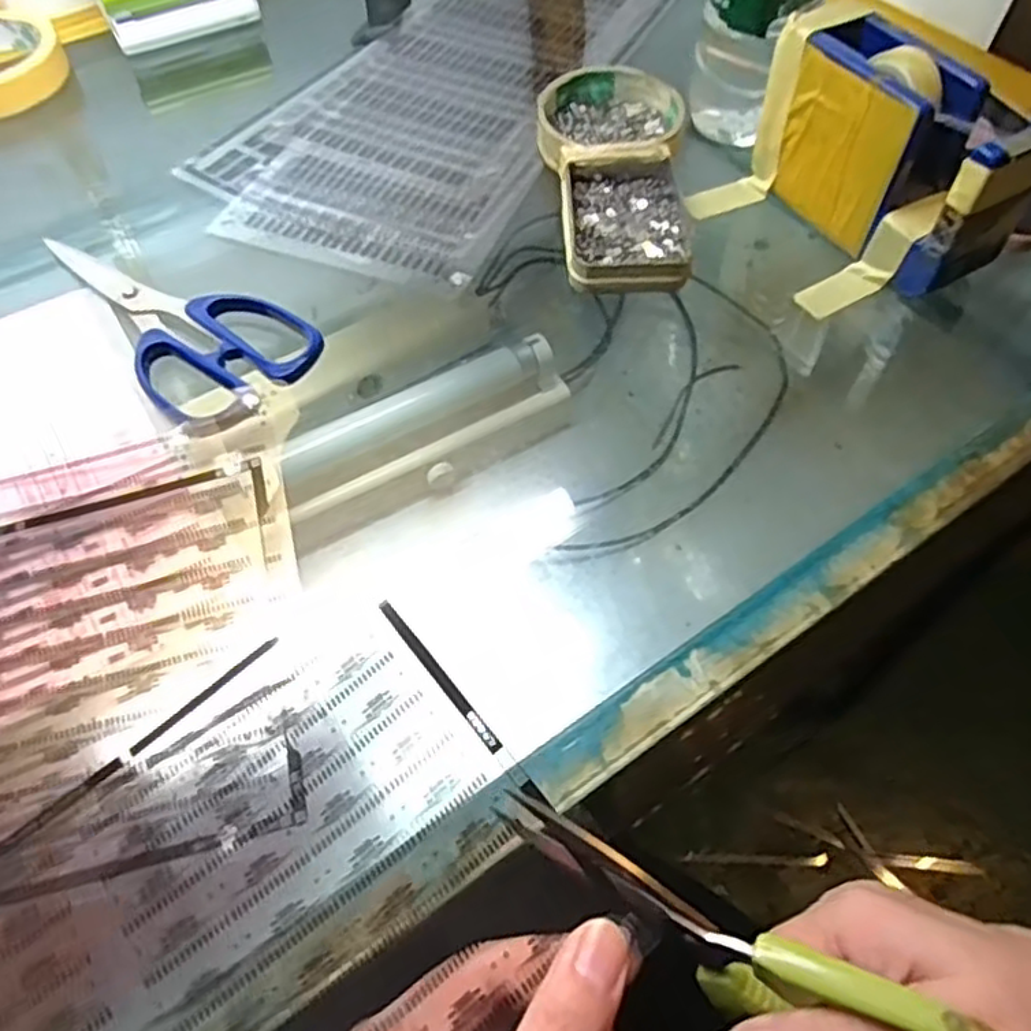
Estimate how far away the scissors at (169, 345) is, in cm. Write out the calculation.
Edges: (56, 259), (324, 337)
Real size parallel to the image plane ~ 13.7 cm
Size in the image = sqrt((324 - 56)**2 + (337 - 259)**2) = 279 px
Focal length ~ 790 px
Depth = focal length * real size / size in the image = 790 * 13.7 / 279 = 38.8 cm
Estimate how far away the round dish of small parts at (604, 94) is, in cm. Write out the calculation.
Edges: (536, 129), (685, 103)
Real size parallel to the image plane ~ 8.8 cm
Size in the image = sqrt((685 - 536)**2 + (129 - 103)**2) = 151 px
Depth = focal length * real size / size in the image = 790 * 8.8 / 151 = 46.0 cm
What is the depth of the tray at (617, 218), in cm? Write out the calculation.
Edges: (625, 145), (625, 292)
Real size parallel to the image plane ~ 7.7 cm
Size in the image = 292 - 145 = 147 px
Depth = focal length * real size / size in the image = 790 * 7.7 / 147 = 41.4 cm
